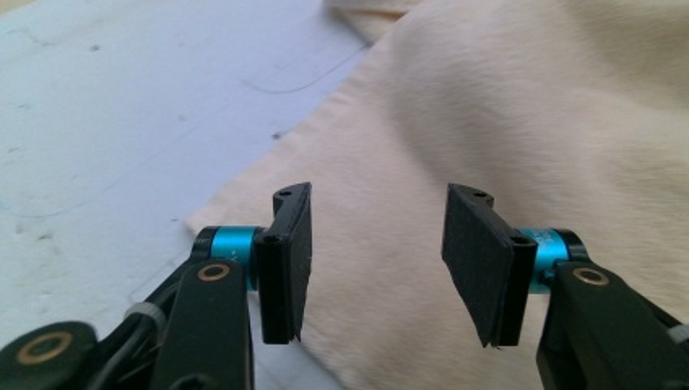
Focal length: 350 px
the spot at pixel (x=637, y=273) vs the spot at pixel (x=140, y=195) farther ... The spot at pixel (x=140, y=195).
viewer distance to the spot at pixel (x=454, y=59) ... 173 millimetres.
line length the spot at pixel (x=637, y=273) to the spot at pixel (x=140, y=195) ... 217 millimetres.
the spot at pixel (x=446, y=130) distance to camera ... 171 millimetres.
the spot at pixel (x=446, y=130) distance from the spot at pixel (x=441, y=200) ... 35 millimetres.
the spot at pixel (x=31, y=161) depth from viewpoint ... 181 millimetres.
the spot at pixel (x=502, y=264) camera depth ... 72 millimetres.
